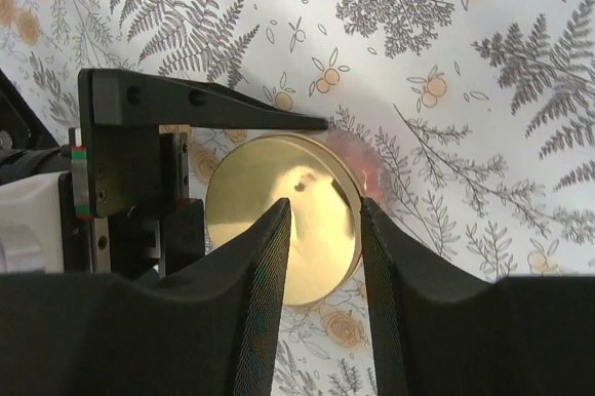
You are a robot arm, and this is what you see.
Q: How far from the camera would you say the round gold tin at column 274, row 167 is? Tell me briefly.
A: Its depth is about 186 mm.
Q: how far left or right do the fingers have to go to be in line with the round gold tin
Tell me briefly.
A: Just about 24 mm left.
